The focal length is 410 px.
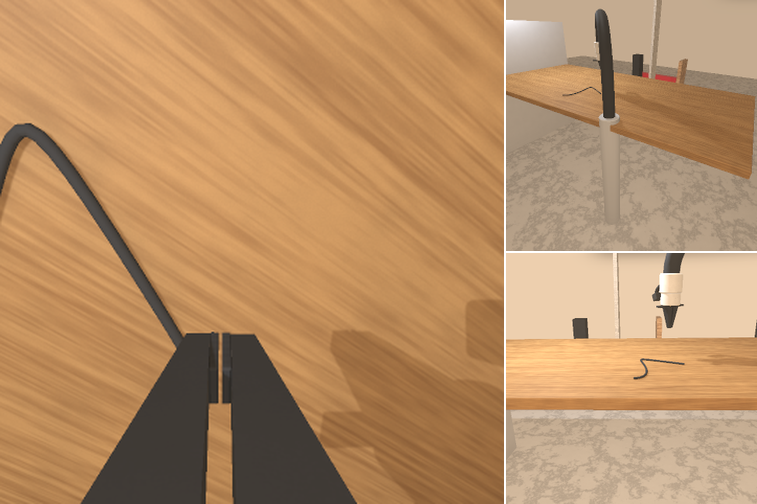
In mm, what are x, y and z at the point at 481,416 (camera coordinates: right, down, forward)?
(142, 103, 268)

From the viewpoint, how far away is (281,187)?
201mm

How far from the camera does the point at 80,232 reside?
199mm

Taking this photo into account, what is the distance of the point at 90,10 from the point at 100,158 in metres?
0.061

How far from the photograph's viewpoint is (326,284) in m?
0.223

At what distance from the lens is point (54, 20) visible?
16.5 cm

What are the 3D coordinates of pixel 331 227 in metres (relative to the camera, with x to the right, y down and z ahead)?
(0.039, -0.012, 0.211)

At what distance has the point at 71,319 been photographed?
21.7 cm

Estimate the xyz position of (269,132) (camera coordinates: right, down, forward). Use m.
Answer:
(0.007, -0.055, 0.191)

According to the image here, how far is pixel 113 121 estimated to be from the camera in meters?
0.182

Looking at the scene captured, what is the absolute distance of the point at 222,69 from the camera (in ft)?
0.586

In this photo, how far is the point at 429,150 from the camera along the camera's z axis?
0.660 feet

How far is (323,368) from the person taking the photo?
24.4cm
